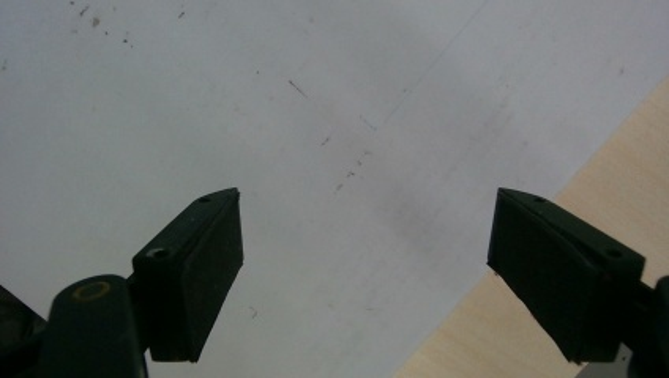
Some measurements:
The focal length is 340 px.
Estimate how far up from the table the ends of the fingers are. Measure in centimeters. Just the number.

12.1

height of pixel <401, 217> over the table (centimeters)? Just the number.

0.0

